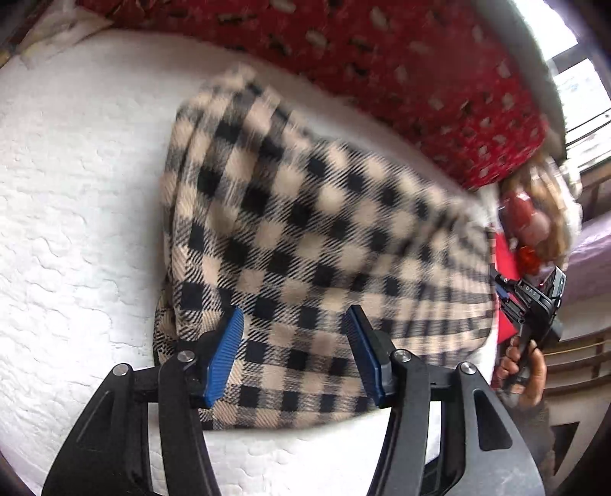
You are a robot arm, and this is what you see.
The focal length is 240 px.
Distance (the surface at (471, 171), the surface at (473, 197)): 0.122 m
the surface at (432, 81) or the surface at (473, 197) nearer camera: the surface at (432, 81)
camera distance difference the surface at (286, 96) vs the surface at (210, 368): 0.190 m
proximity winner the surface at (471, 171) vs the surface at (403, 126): the surface at (403, 126)
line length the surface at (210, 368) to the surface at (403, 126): 0.445 m
